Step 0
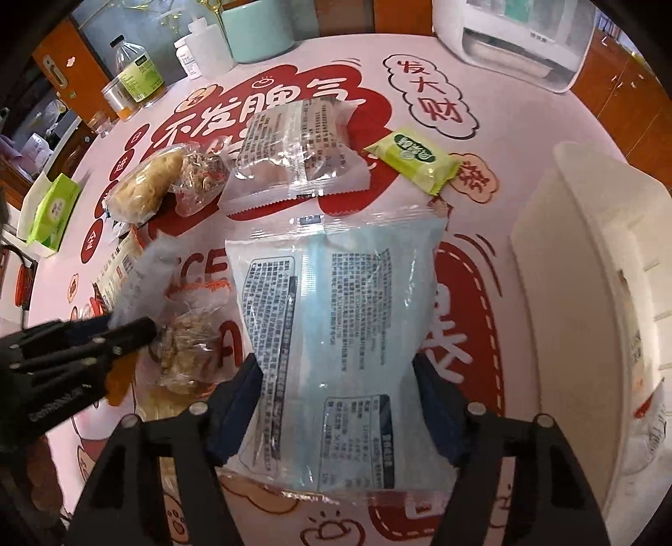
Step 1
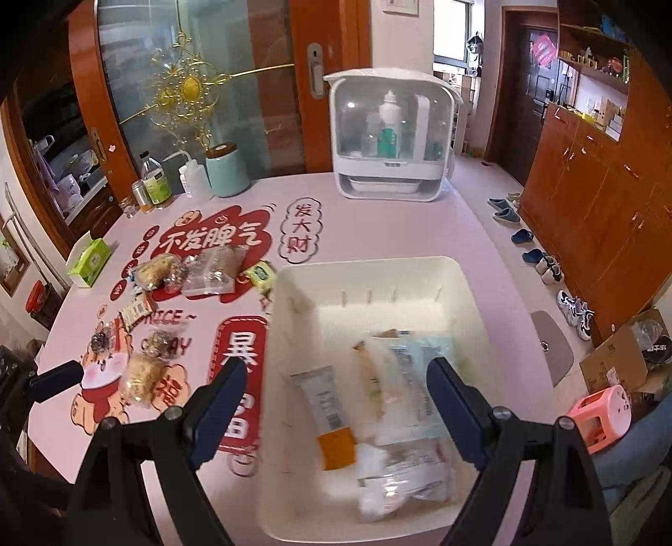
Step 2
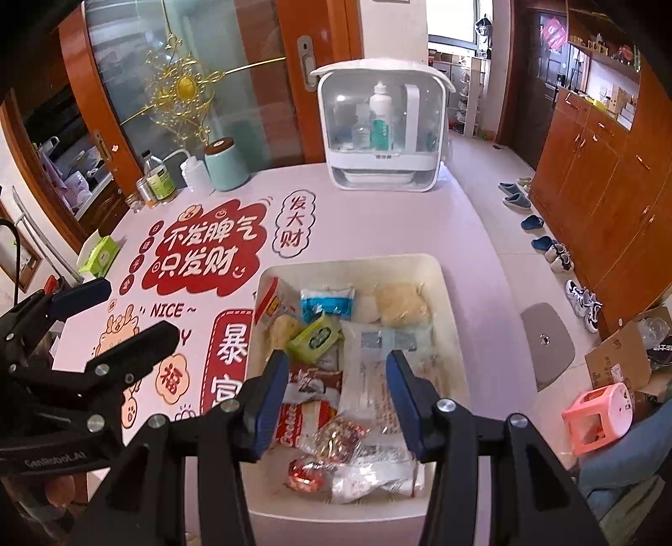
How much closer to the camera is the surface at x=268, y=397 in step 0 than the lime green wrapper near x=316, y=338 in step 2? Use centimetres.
21.9 cm.
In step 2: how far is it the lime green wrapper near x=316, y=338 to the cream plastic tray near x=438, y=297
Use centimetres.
About 16.6 cm.
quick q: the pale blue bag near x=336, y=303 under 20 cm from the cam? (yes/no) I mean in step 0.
Yes.
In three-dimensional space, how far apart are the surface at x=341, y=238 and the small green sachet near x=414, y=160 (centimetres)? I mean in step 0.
About 9.8 cm.
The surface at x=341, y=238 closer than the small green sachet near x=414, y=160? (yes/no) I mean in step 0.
Yes.
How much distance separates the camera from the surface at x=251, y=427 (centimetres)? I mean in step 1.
About 27.4 cm.
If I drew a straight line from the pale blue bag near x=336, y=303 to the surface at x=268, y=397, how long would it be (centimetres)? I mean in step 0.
About 5.2 cm.
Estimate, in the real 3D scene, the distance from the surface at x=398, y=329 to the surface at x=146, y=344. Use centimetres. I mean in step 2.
About 28.4 cm.
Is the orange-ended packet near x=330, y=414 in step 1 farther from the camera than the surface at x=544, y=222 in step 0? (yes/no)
Yes.
